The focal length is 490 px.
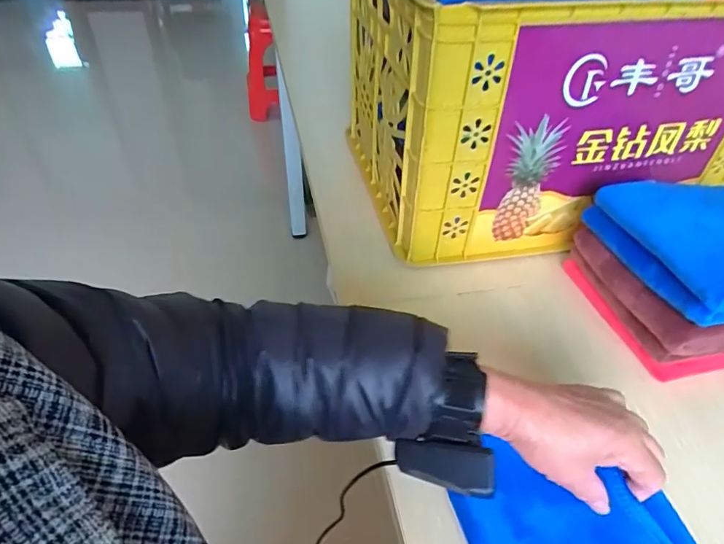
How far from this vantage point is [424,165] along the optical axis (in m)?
0.517

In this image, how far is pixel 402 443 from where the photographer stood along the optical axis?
1.127 ft

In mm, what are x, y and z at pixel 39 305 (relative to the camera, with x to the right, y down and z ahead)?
(-148, 16, 227)

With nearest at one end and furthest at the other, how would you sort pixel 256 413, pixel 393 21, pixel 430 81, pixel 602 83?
pixel 256 413 < pixel 430 81 < pixel 602 83 < pixel 393 21

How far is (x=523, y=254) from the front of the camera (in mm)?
642

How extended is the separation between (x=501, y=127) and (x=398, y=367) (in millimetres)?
302

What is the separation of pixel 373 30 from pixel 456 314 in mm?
396

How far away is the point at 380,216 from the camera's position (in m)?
0.714

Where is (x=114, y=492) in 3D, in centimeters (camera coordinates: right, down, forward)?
(-9.2, 8.2, 17.9)

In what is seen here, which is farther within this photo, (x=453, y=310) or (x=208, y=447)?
(x=453, y=310)

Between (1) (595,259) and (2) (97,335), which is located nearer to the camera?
(2) (97,335)

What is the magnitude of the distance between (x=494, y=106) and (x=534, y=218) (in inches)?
6.76

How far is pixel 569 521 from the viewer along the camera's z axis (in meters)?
0.360

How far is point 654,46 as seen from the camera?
0.497 m

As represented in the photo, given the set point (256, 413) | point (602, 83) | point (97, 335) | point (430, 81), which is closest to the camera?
point (97, 335)

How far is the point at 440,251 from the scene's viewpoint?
2.007 feet

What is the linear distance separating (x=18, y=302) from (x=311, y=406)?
17.7 centimetres

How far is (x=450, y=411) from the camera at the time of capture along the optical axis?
331 millimetres

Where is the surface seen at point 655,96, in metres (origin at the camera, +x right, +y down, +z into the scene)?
(0.311, -0.184, 0.532)

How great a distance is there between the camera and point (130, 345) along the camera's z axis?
24.7 centimetres

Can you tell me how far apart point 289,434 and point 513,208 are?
0.383 m

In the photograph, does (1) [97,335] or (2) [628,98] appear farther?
(2) [628,98]

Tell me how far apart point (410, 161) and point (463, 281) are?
0.157 m
